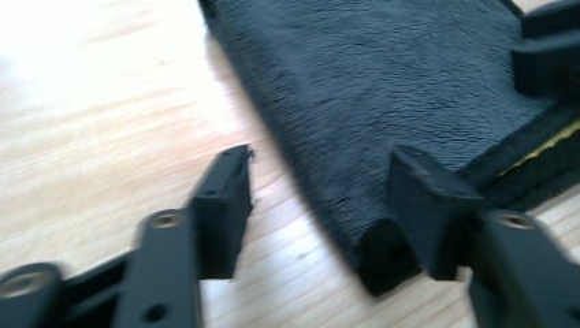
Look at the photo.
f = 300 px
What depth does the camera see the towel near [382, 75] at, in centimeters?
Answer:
Depth: 13.8 centimeters.
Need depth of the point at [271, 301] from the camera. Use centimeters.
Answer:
The point at [271, 301] sits about 10.0 centimeters away.
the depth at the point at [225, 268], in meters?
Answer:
The depth is 0.075 meters.
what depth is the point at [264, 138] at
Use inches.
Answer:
Looks like 5.4 inches.
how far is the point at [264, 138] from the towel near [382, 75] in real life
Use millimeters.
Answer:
I'd say 62 millimeters.
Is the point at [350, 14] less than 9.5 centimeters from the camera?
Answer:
no
